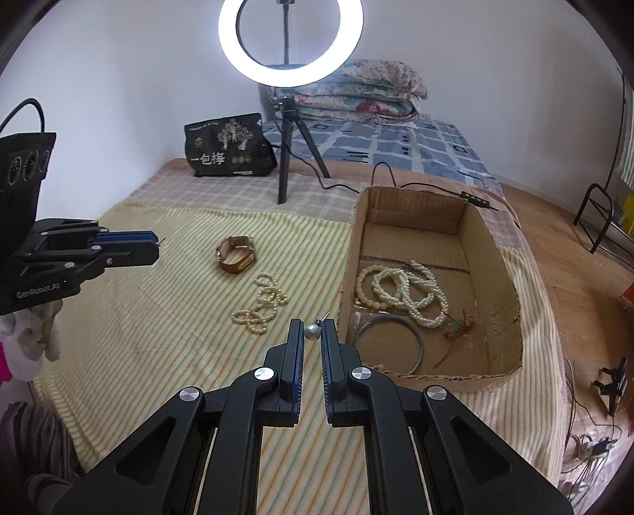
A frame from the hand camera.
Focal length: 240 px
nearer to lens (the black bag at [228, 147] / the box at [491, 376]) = box
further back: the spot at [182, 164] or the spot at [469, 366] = spot at [182, 164]
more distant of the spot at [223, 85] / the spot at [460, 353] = spot at [223, 85]
